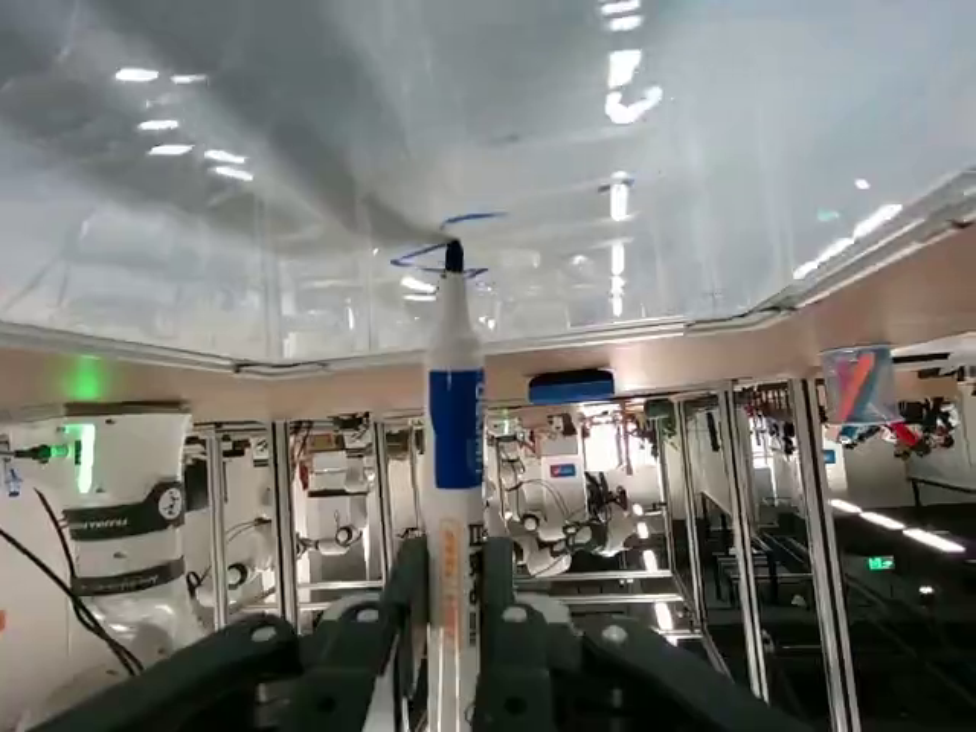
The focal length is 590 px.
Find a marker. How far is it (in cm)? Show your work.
Position in the image: (455, 362)
Edges: (423, 486), (481, 486)
Size in pixels = 481 − 423 = 58 px
Physical size ≈ 1.4 cm
Depth = focal length × physical size / size in pixels = 590 × 1.4 / 58 = 14.2 cm
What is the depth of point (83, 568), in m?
0.655
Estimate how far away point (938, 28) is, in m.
0.070
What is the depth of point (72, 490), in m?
0.653
